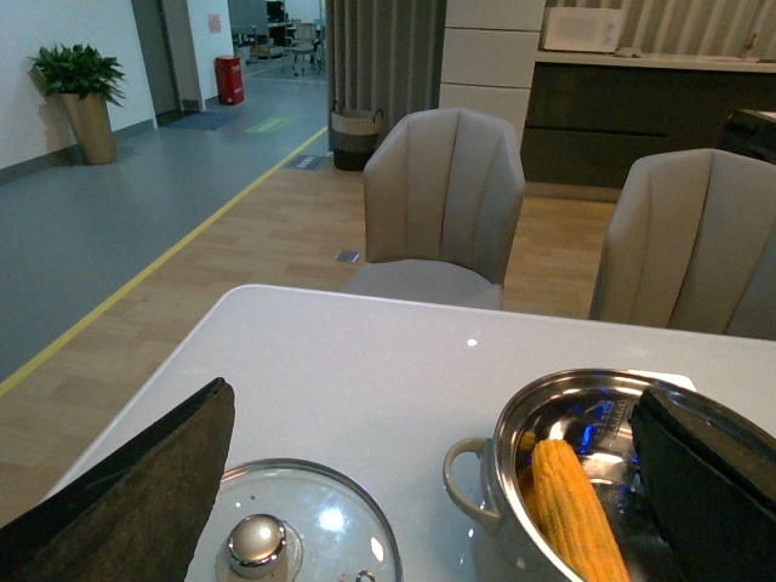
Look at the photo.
In this camera frame, the fingers aim at the corn at pixel column 572, row 518 once they move down.
The left/right gap between the gripper fingers and the pot at pixel column 583, row 406 measures 17.0 cm to the right.
From the fingertips, the distance to the lid at pixel column 341, row 536 comes to 40.1 cm.
With the gripper as reference, the corn at pixel column 572, row 518 sits to the right.
In the pointing direction, the distance still to close between the jaws and the pot at pixel column 583, row 406 is 25.2 cm.
The approach depth from the fingertips to the corn at pixel column 572, row 518 is about 13.9 cm.
